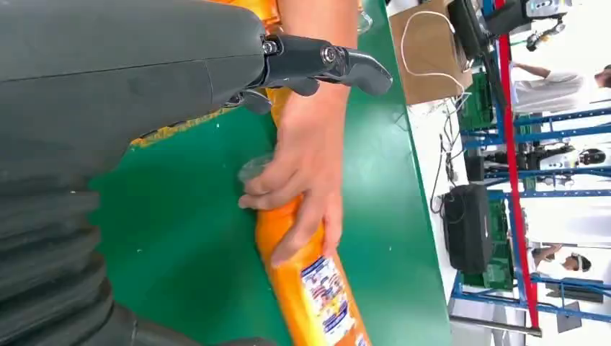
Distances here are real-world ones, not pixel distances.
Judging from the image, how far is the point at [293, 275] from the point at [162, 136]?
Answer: 18.6 cm
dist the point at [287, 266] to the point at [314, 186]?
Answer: 8.8 cm
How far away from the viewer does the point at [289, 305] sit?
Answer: 33.0 cm
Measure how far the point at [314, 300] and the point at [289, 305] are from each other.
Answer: 2.7 cm
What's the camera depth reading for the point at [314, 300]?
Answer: 33.3 cm
